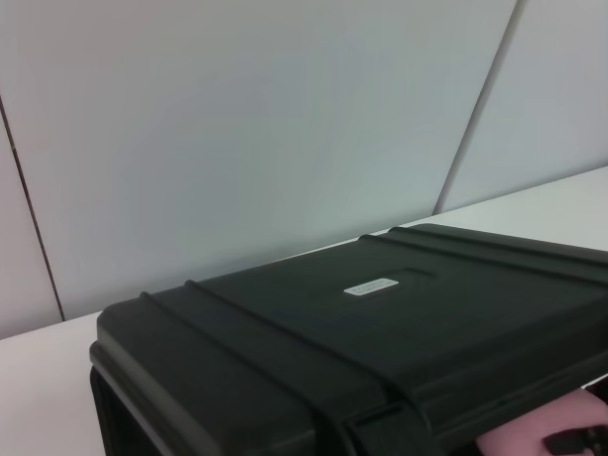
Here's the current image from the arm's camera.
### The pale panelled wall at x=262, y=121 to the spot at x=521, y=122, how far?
Approximately 0.299 m.

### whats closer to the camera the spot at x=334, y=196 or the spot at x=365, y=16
The nearer one is the spot at x=365, y=16.

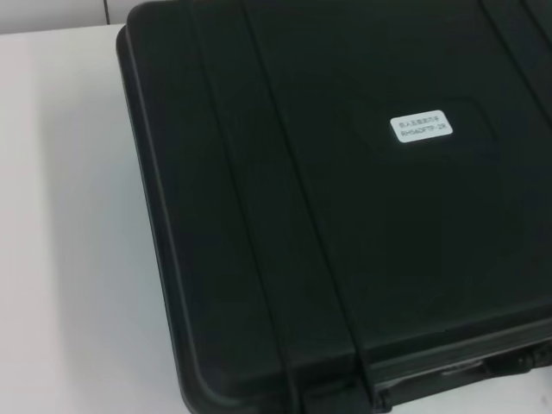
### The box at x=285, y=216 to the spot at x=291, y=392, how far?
Approximately 0.072 m.

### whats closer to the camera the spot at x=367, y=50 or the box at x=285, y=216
The nearer one is the box at x=285, y=216.

